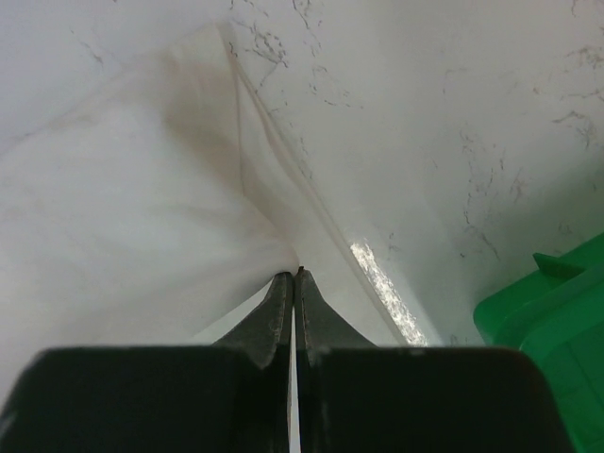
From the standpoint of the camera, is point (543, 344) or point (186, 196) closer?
point (543, 344)

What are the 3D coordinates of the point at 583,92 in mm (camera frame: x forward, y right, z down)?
(169, 132, -62)

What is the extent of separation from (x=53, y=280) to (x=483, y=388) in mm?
196

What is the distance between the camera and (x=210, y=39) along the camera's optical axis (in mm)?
171

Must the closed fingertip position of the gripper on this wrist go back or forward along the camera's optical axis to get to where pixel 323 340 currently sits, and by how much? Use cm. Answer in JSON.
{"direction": "back", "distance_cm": 6.9}

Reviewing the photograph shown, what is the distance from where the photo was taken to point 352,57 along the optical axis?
0.170m

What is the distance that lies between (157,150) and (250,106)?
4.7 centimetres

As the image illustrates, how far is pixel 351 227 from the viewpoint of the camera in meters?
0.176

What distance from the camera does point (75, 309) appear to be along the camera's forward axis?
174mm

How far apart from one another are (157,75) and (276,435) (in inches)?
6.39

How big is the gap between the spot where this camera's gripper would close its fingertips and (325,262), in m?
0.032

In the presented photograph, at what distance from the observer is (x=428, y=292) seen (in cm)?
17.7

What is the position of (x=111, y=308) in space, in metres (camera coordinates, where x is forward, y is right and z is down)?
(0.174, -0.090, 0.038)

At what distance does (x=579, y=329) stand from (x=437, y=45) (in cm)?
13.1

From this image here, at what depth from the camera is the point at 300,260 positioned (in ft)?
0.582

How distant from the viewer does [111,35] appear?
172mm

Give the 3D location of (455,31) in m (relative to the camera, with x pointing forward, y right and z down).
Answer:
(0.169, 0.072, -0.090)

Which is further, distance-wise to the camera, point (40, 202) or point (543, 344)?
point (40, 202)

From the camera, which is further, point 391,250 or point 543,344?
point 391,250

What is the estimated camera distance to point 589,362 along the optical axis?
0.577 ft

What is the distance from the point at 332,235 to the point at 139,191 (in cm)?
9.2

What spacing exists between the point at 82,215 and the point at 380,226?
0.141 meters

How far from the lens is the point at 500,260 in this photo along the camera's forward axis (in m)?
0.175

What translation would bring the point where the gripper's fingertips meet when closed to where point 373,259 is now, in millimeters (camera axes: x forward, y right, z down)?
(28, 37, -6)

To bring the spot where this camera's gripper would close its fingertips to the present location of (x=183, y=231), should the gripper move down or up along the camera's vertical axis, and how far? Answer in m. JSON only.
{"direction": "up", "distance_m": 0.019}
